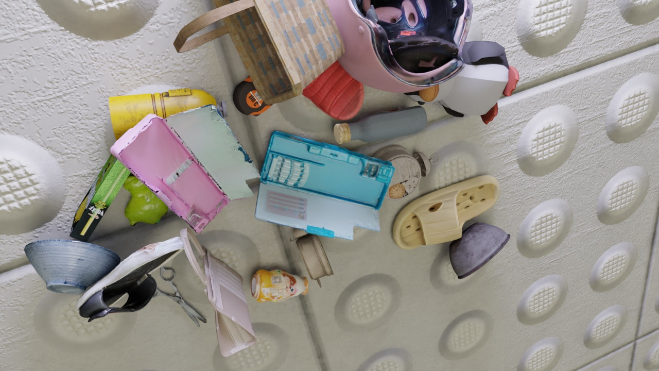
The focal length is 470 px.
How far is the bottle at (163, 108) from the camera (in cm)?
71.6
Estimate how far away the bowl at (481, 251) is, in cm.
103.1
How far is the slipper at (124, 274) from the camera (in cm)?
75.2
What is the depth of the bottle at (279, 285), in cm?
92.5
